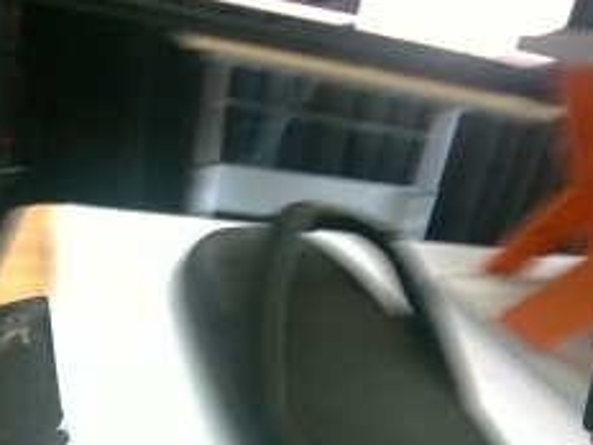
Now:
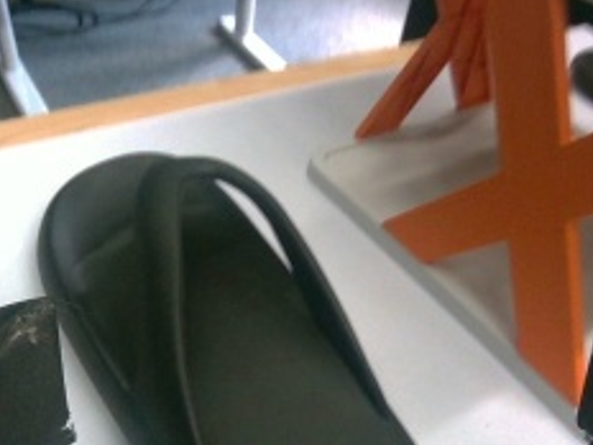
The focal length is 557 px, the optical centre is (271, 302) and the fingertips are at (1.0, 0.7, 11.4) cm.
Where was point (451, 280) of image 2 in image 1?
[561, 364]
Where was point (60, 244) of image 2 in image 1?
[203, 259]
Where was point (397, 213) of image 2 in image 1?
[514, 303]
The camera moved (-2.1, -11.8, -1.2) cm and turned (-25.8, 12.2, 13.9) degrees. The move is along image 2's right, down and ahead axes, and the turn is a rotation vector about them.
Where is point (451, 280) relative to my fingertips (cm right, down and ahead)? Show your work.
In image 1: (561, 364)
Lens distortion: small
With the camera's turn undone = (561, 364) rotated by (25.8, -12.2, -13.9) degrees = (414, 53)
Disparity in y = 53 − 280 = -227 px
Pixels from centre = 53 − 302 = -249 px
Depth = (focal length × move down − pixels from centre × move ahead) / disparity = (557 × (-11.8) − (-249) × (-1.2)) / (-227) = (-6572.6 − 298.8) / (-227) = -6871.4 / (-227) = 30.3 cm
Right of the camera = (x − centre x) × depth / focal length = (451 − 271) × 30.3 / 557 = 9.8 cm
Down from the camera = (y − centre y) × depth / focal length = (280 − 302) × 30.3 / 557 = -1.2 cm
Offset = (right, down, depth) − fingertips = (9.8, -1.2, 30.3) − (1.0, 0.7, 11.4) = (8.8, -1.9, 18.9) cm
If I closed now, would that point be between the fingertips? no
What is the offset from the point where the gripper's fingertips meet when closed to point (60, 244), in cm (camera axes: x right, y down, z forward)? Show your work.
In image 1: (203, 259)
Lens distortion: small
With the camera's turn undone = (203, 259) rotated by (25.8, -12.2, -13.9) degrees = (11, 8)
Disparity in y = 8 − 244 = -236 px
Pixels from centre = 8 − 302 = -294 px
Depth = (focal length × move down − pixels from centre × move ahead) / disparity = (557 × (-11.8) − (-294) × (-1.2)) / (-236) = (-6572.6 − 352.8) / (-236) = -6925.4 / (-236) = 29.3 cm
Right of the camera = (x − centre x) × depth / focal length = (60 − 271) × 29.3 / 557 = -11.1 cm
Down from the camera = (y − centre y) × depth / focal length = (244 − 302) × 29.3 / 557 = -3.1 cm
Offset = (right, down, depth) − fingertips = (-11.1, -3.1, 29.3) − (1.0, 0.7, 11.4) = (-12.1, -3.8, 17.9) cm
If I closed now, would that point be between the fingertips? no
